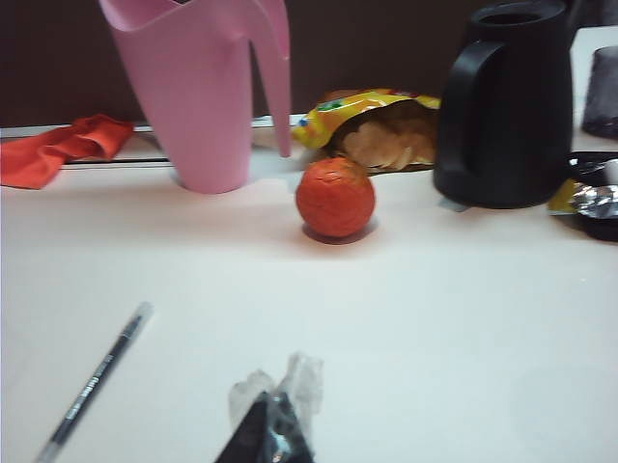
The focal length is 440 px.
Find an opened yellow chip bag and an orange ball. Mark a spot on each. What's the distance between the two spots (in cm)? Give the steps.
Opened yellow chip bag: at (372, 125), depth ~ 54.3 cm
Orange ball: at (335, 197), depth ~ 37.4 cm
Gap across the image ~ 11.4 cm
Depth gap = 54.3 - 37.4 = 16.9 cm
Distance = sqrt(gap across the image**2 + depth gap**2) = sqrt(11.4**2 + 16.9**2) = 20.4 cm
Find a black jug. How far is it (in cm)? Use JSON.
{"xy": [501, 107], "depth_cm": 38.5}
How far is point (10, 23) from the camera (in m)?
0.67
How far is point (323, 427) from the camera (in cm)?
24.7
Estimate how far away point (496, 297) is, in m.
0.32
